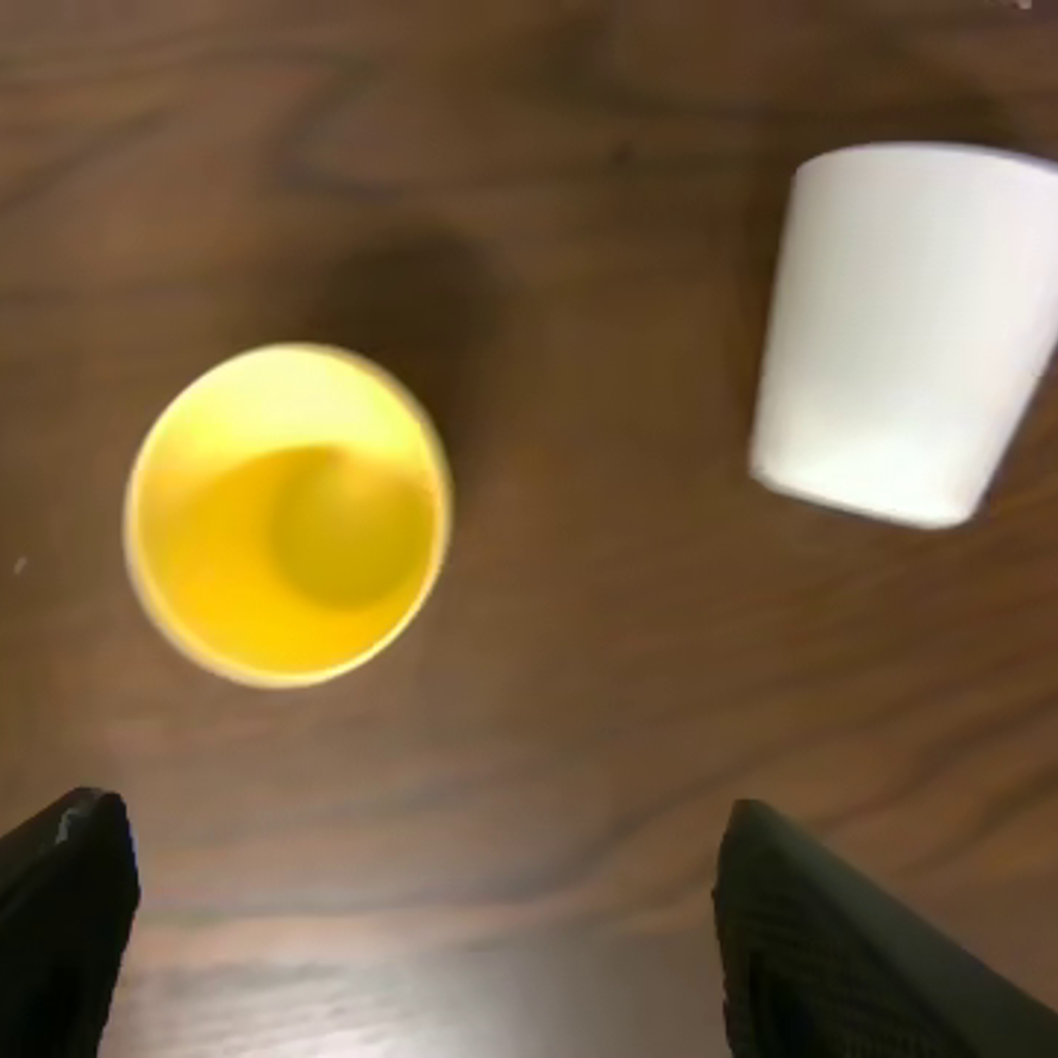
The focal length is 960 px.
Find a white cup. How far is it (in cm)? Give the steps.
Position in the image: (924, 321)
Opposite edges: (887, 518), (967, 144)
Size in pixels = sqrt((967 - 887)**2 + (518 - 144)**2) = 382 px
Physical size ~ 9.1 cm
Distance from the camera = focal length * physical size / size in pixels = 960 * 9.1 / 382 = 22.9 cm
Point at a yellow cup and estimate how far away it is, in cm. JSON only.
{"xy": [286, 518], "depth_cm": 30.3}
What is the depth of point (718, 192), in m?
0.30
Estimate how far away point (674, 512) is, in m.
0.29
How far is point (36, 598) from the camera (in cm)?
31.6
